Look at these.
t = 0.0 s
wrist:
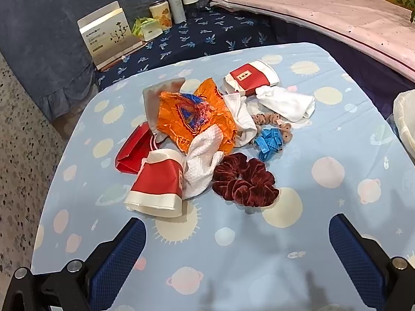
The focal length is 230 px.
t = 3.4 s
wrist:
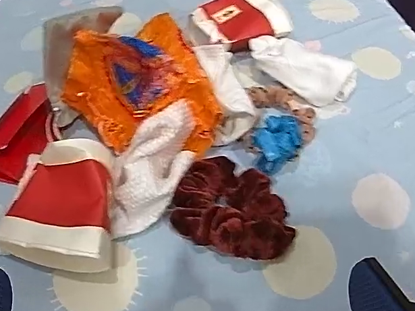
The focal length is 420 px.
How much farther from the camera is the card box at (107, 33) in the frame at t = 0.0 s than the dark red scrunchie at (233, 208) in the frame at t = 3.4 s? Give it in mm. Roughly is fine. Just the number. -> 486
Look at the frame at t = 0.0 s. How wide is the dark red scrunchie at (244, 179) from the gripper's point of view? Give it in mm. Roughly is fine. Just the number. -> 87
